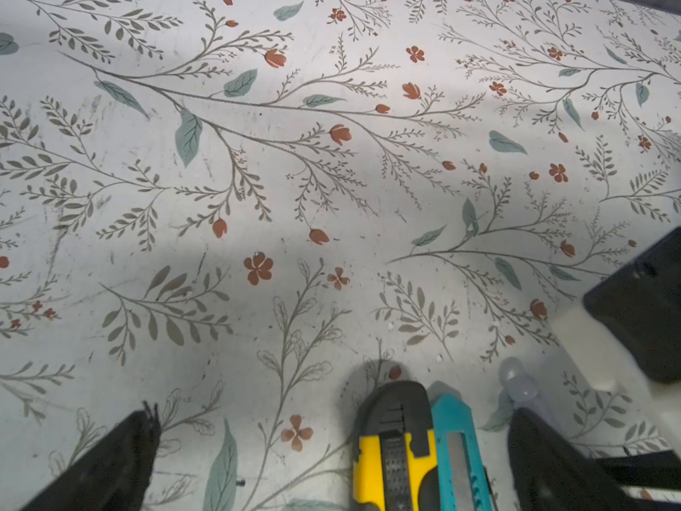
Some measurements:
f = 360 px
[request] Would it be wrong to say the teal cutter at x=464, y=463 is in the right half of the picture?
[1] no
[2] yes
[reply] 1
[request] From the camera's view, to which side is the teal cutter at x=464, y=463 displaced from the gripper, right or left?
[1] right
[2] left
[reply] 1
